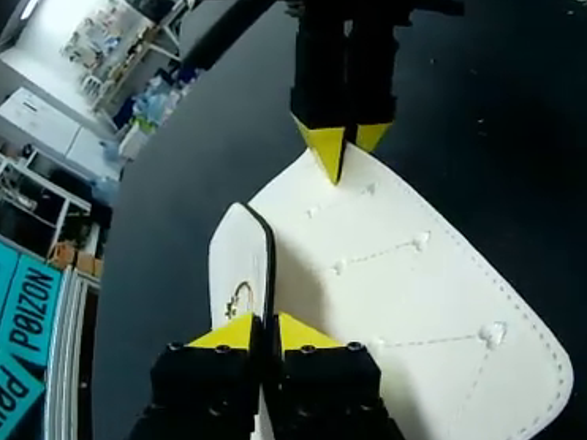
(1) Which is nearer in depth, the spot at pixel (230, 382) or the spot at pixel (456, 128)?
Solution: the spot at pixel (230, 382)
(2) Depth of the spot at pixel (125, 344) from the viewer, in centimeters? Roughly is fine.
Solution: 36 centimetres
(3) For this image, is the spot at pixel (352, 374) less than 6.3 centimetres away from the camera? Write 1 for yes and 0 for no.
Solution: 0
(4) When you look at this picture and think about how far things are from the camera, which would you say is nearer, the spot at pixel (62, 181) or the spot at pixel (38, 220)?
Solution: the spot at pixel (38, 220)
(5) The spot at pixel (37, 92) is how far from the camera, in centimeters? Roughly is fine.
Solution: 355 centimetres
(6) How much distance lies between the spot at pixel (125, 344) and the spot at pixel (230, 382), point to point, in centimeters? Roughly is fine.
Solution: 36 centimetres
